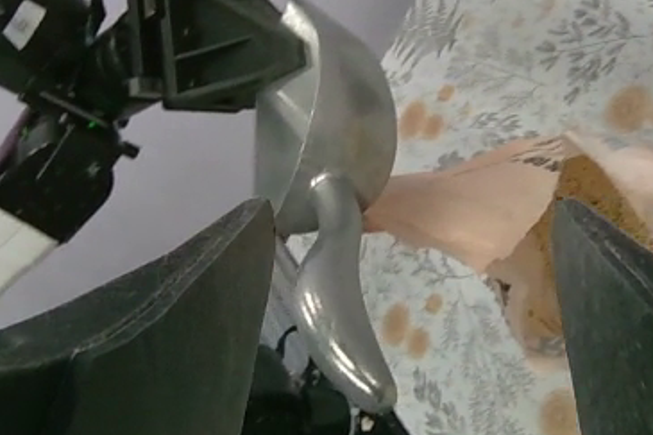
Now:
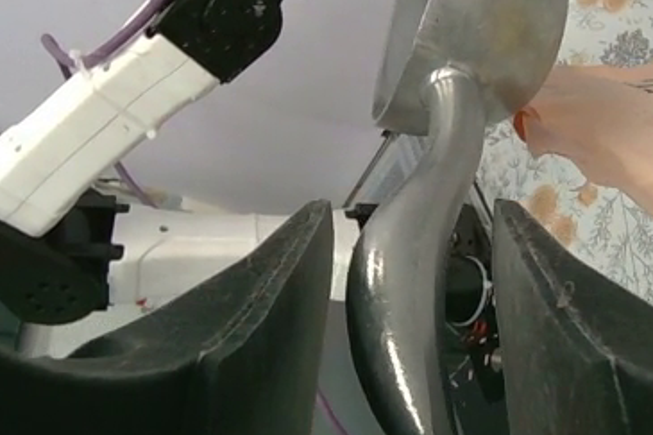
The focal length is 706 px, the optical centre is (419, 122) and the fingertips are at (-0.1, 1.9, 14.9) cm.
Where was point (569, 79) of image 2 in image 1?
[399, 183]
